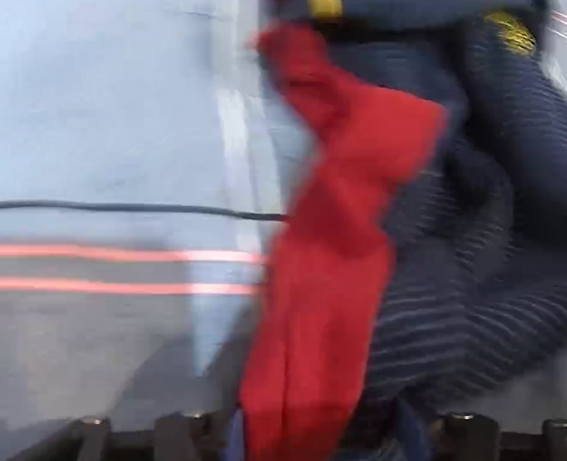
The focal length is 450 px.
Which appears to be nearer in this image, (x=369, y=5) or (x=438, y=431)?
(x=438, y=431)

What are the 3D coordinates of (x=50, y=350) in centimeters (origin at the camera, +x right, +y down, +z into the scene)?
(-9.9, 4.6, 16.7)

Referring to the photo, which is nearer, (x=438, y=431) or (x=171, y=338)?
(x=438, y=431)

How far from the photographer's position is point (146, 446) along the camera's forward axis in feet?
0.28

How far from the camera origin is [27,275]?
0.572 ft

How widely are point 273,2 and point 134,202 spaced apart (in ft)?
0.57

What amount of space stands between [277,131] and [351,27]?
80 mm

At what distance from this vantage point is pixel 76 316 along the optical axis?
0.579 feet

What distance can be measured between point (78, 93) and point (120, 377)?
0.474 ft

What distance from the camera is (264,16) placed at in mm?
278

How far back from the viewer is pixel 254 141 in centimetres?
24.1

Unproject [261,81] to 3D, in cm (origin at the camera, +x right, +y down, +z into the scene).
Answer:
(-1.4, -8.8, 25.8)

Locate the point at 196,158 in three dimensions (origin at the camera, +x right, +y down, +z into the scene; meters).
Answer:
(-0.044, -0.037, 0.226)

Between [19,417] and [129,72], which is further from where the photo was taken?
[129,72]

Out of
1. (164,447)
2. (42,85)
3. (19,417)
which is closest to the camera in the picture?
(164,447)

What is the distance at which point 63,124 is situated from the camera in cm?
20.5

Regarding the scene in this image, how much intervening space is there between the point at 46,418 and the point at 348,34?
0.834 feet

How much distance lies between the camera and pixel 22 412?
0.504 feet

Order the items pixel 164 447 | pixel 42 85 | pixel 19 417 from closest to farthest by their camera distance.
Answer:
pixel 164 447, pixel 19 417, pixel 42 85

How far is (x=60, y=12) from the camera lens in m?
0.23

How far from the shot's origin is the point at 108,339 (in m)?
0.18

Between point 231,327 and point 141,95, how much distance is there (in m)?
0.13

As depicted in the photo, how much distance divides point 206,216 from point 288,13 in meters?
0.14
